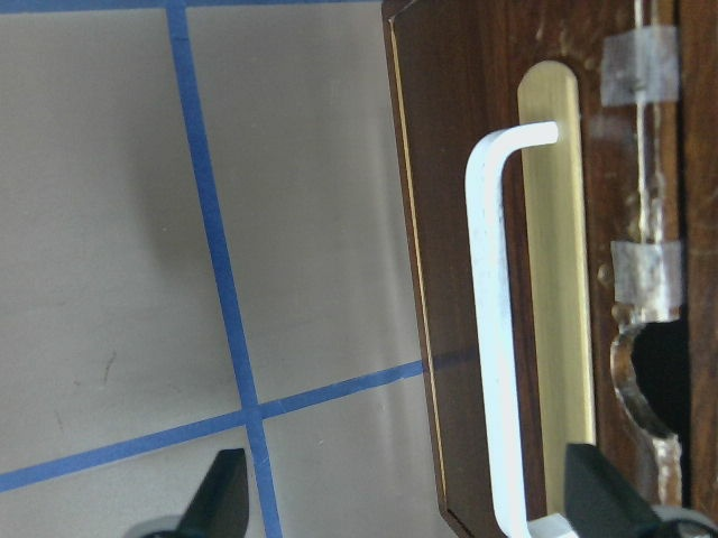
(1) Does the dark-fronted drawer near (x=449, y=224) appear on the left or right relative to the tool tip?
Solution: Right
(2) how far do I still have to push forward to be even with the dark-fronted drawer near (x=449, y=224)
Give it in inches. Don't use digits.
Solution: Five inches
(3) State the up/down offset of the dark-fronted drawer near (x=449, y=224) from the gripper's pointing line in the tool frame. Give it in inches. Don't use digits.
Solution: Three inches up
